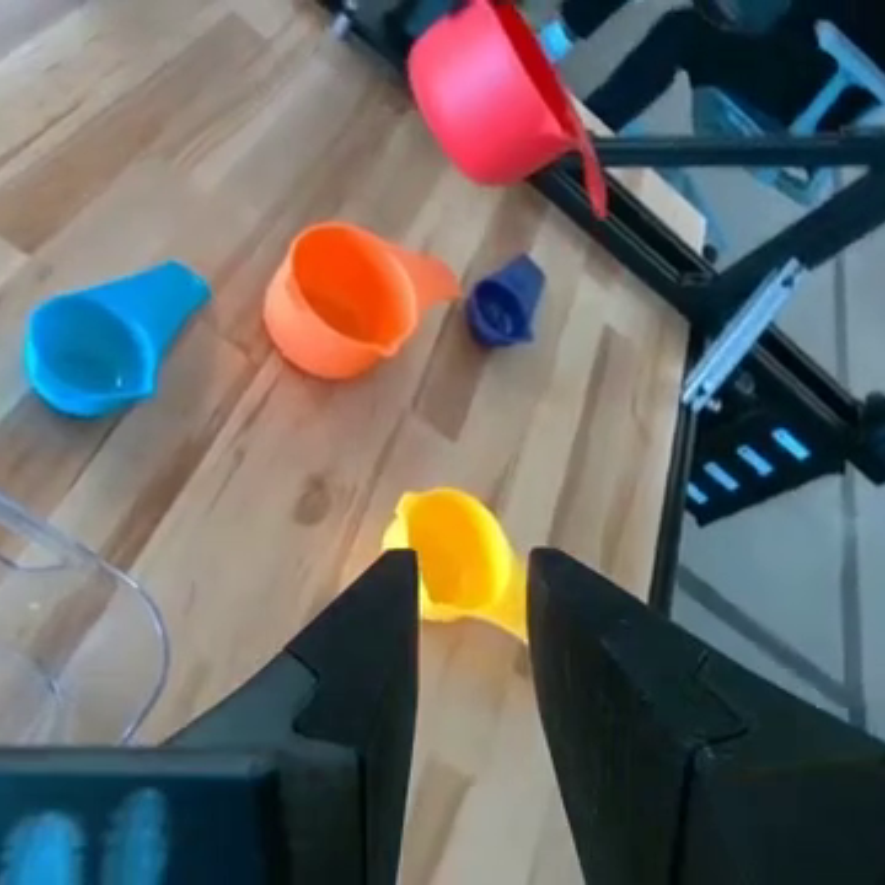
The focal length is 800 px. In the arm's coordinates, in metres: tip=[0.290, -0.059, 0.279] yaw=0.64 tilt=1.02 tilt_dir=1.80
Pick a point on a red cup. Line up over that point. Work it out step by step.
Red cup: pixel (497, 111)
Where the gripper would land: (43, 814)
Gap right in the picture ≈ 0.083 m
Gap up in the picture ≈ 0.261 m
Picture right, in the arm's axes = (cos(yaw), sin(yaw)) = (cos(0.64), sin(0.64)) = (0.802, 0.597)
Picture up, in the arm's axes = (-sin(yaw), cos(yaw)) = (-0.597, 0.802)
Move = gap right × picture right + gap up × picture up = 0.083 × (0.802, 0.597) + 0.261 × (-0.597, 0.802) = (-0.089, 0.259) m
Target = tip + move = (0.290, -0.059) + (-0.089, 0.259) = (0.201, 0.200) m
Distance to move = √((-0.089)² + 0.259²) = 0.274 m
Lined up before the move (within 0.02 m)? 0.274 ≥ 0.02, so no
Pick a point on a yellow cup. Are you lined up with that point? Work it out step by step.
Yellow cup: pixel (443, 527)
Where the gripper would land: (43, 814)
Gap right in the picture ≈ 0.178 m
Gap up in the picture ≈ 0.162 m
Picture right, in the arm's axes = (cos(yaw), sin(yaw)) = (cos(0.64), sin(0.64)) = (0.802, 0.597)
Picture up, in the arm's axes = (-sin(yaw), cos(yaw)) = (-0.597, 0.802)
Move = gap right × picture right + gap up × picture up = 0.178 × (0.802, 0.597) + 0.162 × (-0.597, 0.802) = (0.046, 0.236) m
Target = tip + move = (0.290, -0.059) + (0.046, 0.236) = (0.336, 0.177) m
Distance to move = √(0.046² + 0.236²) = 0.240 m
Lined up (within 0.02 m)? 0.240 ≥ 0.02, so no
